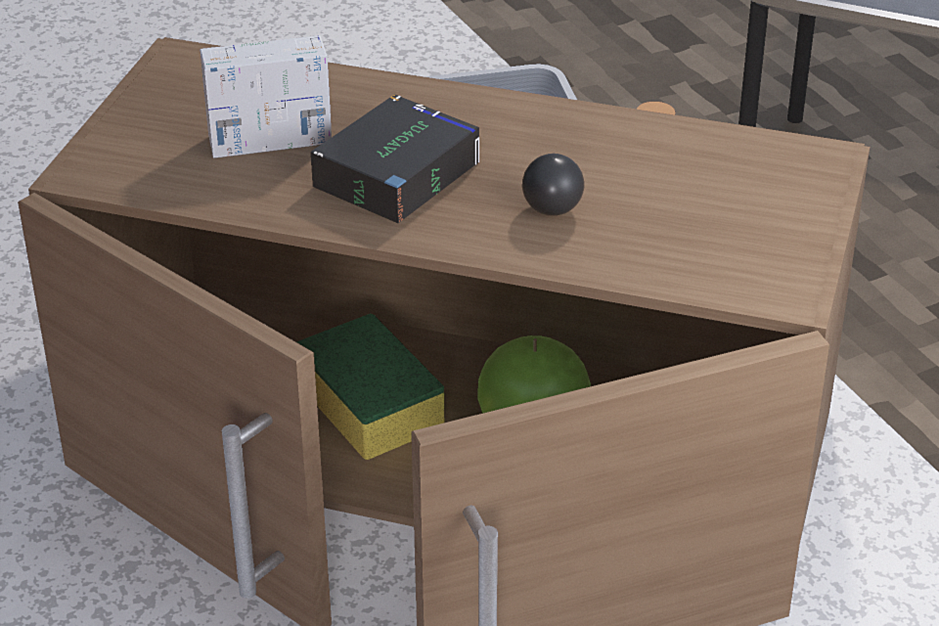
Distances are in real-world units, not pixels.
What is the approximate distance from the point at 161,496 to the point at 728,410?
16.16 inches

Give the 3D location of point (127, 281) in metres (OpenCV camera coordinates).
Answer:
(-0.214, -0.020, 1.182)

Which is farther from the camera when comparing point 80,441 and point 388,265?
point 388,265

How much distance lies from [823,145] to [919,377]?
1629 millimetres

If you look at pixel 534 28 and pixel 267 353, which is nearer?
pixel 267 353

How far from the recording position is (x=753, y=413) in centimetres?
112.1

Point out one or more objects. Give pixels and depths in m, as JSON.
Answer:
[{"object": "sponge", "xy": [373, 385], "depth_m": 1.370}, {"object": "box", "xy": [266, 96], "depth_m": 1.246}]

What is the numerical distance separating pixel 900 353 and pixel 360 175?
1.831 m

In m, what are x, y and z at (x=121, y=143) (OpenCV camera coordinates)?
(-0.236, -0.115, 1.282)

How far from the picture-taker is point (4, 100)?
177.5 cm

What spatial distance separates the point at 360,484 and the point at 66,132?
1.844 feet

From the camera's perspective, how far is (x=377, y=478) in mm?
1351

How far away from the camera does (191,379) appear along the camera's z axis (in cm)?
118.7

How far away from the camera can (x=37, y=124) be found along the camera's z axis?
1.741 m

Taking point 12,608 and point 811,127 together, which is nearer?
point 12,608

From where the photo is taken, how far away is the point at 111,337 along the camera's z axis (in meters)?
1.232

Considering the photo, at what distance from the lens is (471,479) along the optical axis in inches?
42.09

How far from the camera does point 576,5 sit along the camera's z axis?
3.743 m
